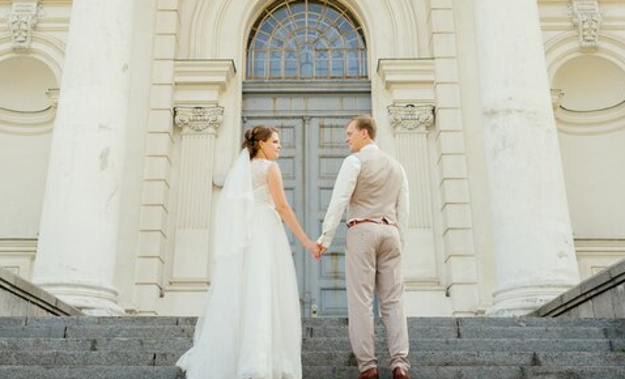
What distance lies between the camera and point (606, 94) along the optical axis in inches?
569

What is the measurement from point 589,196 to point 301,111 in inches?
211

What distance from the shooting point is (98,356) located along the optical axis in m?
6.31

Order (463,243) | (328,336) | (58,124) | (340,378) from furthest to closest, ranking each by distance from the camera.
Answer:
(463,243)
(58,124)
(328,336)
(340,378)

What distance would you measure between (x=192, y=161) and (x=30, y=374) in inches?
307

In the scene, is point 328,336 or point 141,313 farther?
point 141,313

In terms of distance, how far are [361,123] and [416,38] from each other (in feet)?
28.6

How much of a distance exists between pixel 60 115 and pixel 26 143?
399 cm

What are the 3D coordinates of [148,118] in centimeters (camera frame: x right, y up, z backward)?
(-282, 122, -1332)

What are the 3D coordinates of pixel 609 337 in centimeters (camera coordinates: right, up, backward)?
(273, -136, -717)

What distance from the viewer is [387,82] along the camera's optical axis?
13.8 m

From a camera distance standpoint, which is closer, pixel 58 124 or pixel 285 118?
pixel 58 124

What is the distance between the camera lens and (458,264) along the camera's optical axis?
1242 cm

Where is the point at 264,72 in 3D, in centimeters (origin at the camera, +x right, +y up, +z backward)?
(-90, 221, -1466)

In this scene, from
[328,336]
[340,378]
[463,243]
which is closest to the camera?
[340,378]

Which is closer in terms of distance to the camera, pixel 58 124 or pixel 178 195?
pixel 58 124

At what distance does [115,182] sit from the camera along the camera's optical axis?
34.4ft

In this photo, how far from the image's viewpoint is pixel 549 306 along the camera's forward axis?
30.6 feet

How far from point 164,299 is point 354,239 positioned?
296 inches

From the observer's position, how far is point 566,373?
587cm

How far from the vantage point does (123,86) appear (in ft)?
36.0

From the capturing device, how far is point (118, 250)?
1242 cm

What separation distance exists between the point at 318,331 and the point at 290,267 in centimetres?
189
